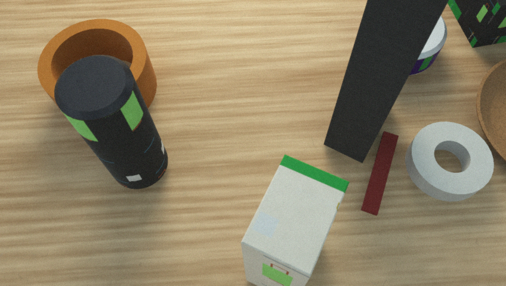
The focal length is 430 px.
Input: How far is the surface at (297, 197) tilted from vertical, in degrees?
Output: 90
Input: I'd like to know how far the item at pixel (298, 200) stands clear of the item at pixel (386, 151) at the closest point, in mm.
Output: 43
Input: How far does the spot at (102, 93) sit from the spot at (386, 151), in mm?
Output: 259
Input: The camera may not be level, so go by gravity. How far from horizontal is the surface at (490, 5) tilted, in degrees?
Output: 90
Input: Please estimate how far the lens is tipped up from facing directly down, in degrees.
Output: 27
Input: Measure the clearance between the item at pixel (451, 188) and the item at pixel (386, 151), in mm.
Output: 11
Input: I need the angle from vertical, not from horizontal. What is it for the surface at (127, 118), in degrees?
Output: 0
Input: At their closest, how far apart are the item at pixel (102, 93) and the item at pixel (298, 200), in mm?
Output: 110
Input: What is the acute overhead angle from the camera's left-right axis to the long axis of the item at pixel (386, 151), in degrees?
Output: 69
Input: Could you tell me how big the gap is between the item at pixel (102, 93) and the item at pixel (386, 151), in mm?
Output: 180
